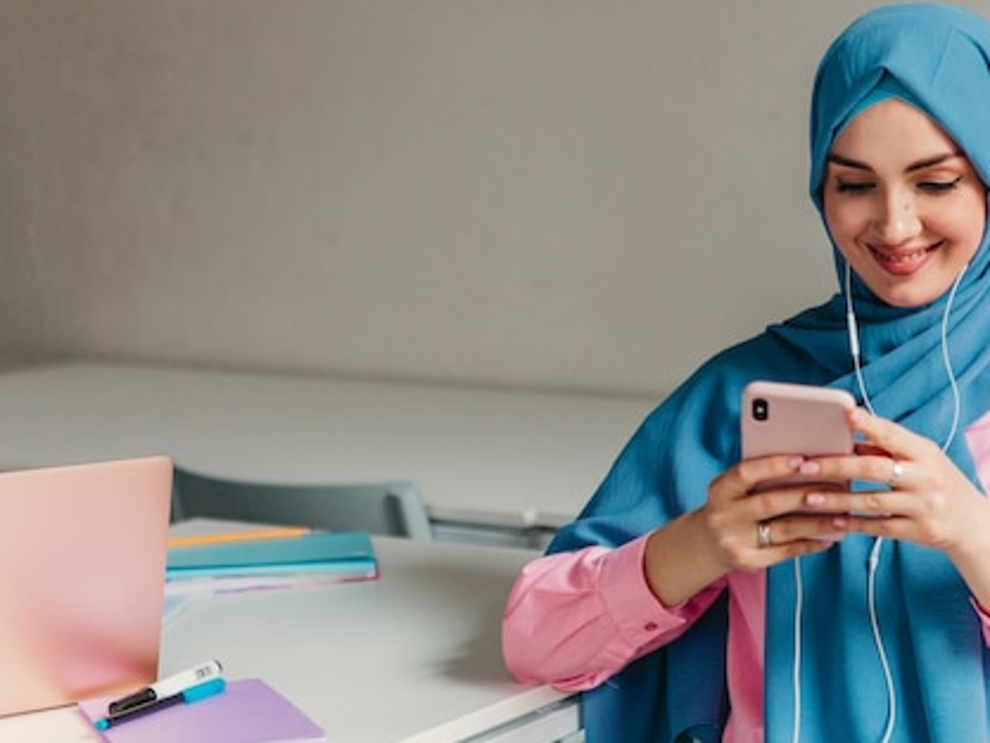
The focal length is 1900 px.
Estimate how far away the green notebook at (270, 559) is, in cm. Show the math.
Edges: (165, 566), (377, 558)
Real span across the line of sight: about 22.5 cm
Span in pixels = sqrt((377 - 165)^2 + (566 - 558)^2) = 212 px
Distance = focal length * real span / span in pixels = 1900 * 22.5 / 212 = 201.7 cm
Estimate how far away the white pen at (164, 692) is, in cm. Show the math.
Edges: (106, 712), (222, 666)
Real span across the line of sight: about 10.5 cm
Span in pixels = sqrt((222 - 106)^2 + (712 - 666)^2) = 125 px
Distance = focal length * real span / span in pixels = 1900 * 10.5 / 125 = 159.6 cm
